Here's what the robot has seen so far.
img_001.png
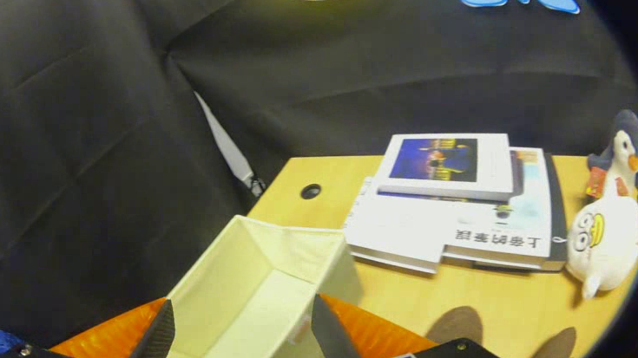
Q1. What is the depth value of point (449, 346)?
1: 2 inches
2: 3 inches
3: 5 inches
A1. 2: 3 inches

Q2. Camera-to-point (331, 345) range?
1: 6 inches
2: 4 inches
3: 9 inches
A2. 2: 4 inches

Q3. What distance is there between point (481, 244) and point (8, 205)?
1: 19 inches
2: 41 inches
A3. 2: 41 inches

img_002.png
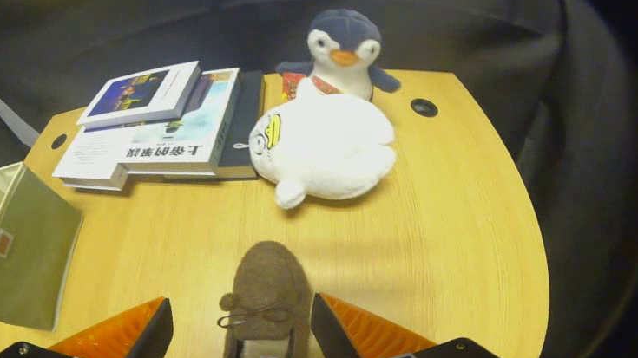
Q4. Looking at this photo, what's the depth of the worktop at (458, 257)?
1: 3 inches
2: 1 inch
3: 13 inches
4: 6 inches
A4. 3: 13 inches

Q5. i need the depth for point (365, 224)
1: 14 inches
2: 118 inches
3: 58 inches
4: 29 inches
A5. 1: 14 inches

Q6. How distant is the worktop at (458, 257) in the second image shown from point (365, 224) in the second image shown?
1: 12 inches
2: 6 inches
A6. 2: 6 inches

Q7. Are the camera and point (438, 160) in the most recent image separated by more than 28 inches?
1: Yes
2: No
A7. 2: No

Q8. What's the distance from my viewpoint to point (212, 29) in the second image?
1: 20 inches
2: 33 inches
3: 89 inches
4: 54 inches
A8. 1: 20 inches

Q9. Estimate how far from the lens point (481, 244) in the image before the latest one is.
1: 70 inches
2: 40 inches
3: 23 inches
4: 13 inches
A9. 4: 13 inches

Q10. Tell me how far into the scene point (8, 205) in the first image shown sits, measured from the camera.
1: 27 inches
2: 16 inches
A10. 2: 16 inches

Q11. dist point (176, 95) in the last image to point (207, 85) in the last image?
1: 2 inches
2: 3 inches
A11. 2: 3 inches

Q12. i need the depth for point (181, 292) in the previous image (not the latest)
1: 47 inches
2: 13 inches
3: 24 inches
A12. 2: 13 inches

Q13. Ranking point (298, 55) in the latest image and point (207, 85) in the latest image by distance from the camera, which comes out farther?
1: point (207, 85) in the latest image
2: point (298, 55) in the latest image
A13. 2: point (298, 55) in the latest image

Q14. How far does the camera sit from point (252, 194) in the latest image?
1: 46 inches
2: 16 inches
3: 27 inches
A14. 2: 16 inches

